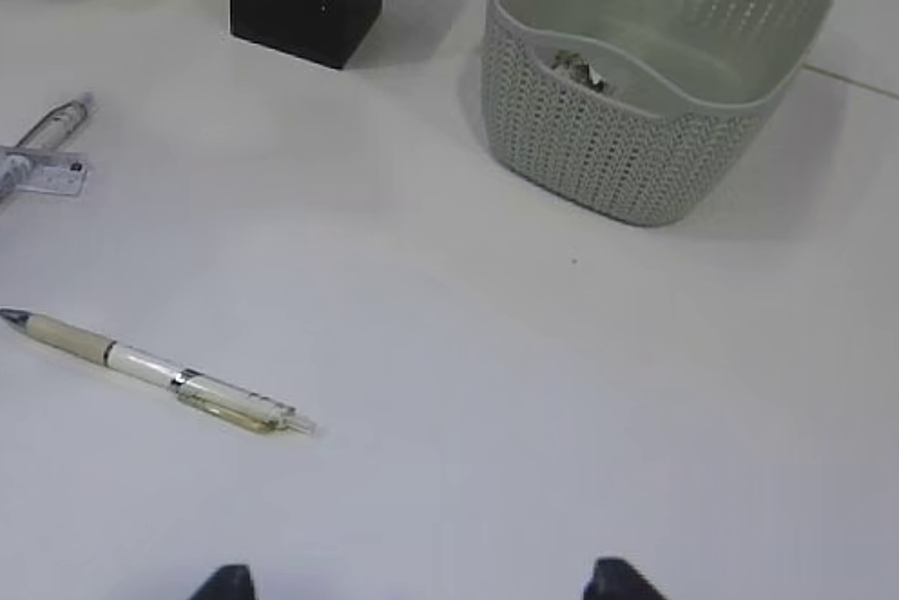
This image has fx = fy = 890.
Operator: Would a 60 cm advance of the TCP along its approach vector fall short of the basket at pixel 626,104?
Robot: No.
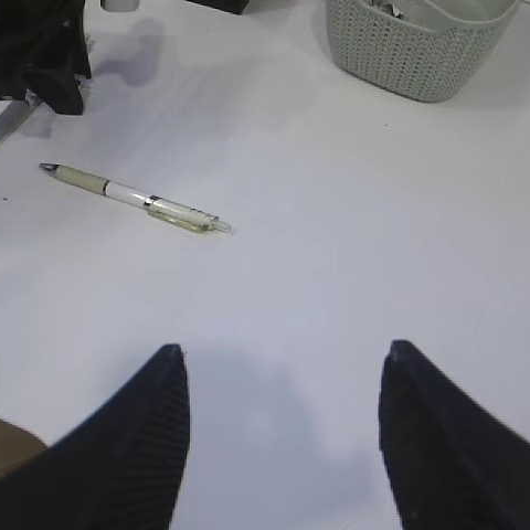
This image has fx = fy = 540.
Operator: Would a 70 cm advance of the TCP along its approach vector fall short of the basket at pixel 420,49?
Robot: No.
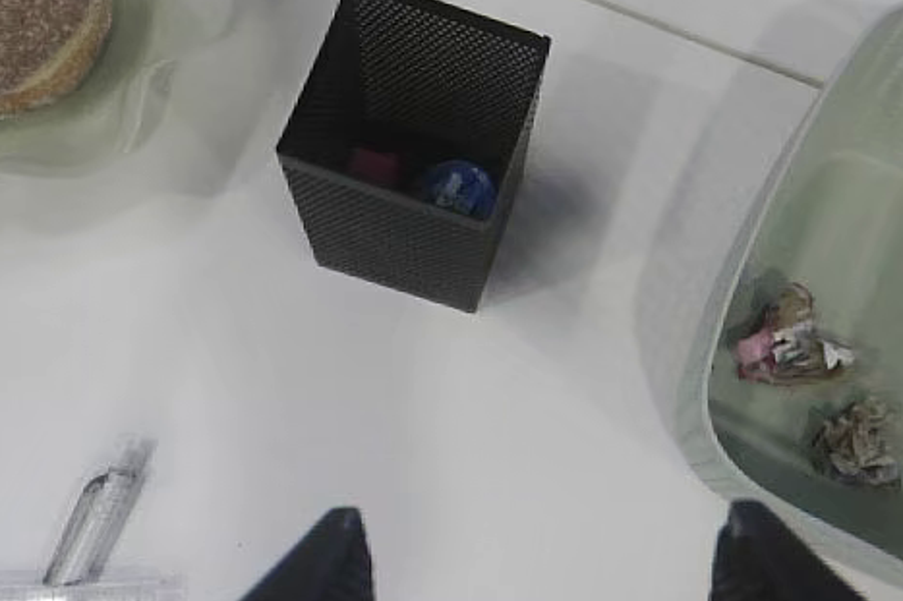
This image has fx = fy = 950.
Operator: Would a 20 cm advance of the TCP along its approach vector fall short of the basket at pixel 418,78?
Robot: Yes.
